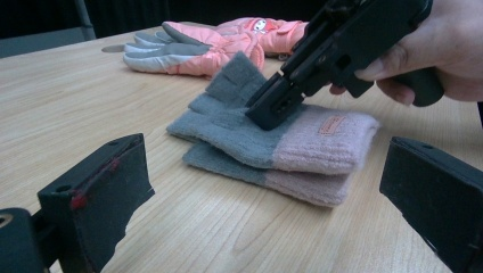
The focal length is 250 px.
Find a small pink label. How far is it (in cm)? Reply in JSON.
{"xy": [333, 122], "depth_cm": 16.8}
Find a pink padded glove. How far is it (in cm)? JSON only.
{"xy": [195, 50], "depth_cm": 32.0}
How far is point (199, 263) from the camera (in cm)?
13.1
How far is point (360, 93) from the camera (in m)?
0.183
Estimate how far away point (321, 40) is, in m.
0.189
